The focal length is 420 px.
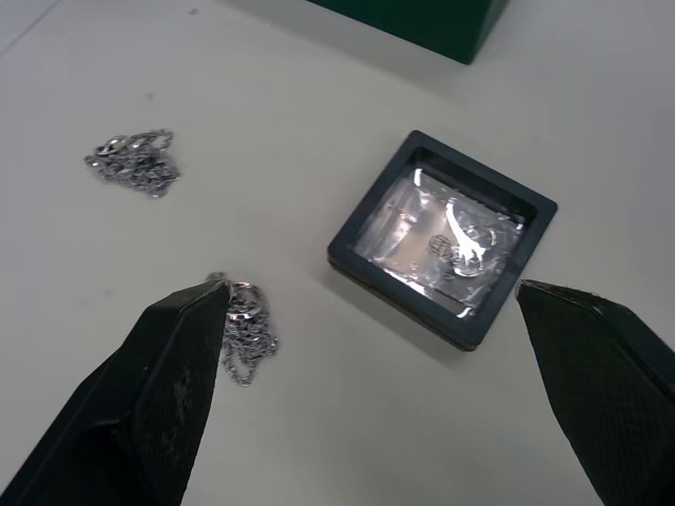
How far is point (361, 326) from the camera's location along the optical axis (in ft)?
0.575

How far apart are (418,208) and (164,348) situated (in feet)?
0.465

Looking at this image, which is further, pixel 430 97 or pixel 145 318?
pixel 430 97

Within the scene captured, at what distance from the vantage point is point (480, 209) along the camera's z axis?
18.4cm

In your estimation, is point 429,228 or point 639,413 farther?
point 429,228

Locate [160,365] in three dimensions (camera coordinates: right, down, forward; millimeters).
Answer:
(-27, 17, 63)

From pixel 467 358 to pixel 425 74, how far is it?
0.469 feet

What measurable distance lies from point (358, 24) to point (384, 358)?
0.581ft

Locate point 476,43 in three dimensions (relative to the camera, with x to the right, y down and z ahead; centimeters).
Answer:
(6.7, -10.1, 20.0)

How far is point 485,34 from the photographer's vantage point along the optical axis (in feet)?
0.686

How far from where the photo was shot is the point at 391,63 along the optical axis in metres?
0.217

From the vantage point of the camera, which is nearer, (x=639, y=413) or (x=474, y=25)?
(x=639, y=413)

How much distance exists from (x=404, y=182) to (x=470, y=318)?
0.068 meters

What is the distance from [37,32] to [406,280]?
0.261 m

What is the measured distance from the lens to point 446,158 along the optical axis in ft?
0.603

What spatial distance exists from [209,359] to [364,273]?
0.312 ft

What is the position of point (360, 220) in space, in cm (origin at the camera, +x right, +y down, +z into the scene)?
(0.9, -1.3, 17.6)

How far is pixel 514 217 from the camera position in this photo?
0.593 feet

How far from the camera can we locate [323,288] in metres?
0.182

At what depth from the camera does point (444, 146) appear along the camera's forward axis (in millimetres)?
186

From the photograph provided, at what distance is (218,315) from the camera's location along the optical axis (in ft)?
0.303
